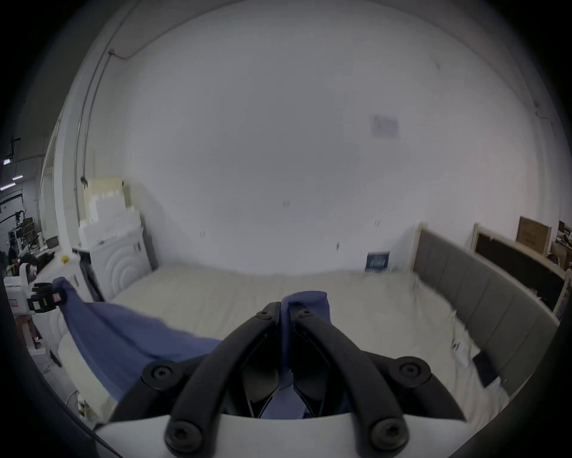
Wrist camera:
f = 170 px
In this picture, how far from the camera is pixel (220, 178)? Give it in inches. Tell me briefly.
Approximately 43.0 inches.

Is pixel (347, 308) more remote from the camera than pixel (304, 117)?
Nope.

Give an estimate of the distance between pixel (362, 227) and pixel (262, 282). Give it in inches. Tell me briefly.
About 30.7 inches.

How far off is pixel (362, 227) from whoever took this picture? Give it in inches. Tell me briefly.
About 42.3 inches from the camera.

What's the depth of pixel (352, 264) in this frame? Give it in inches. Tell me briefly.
Depth: 44.6 inches.

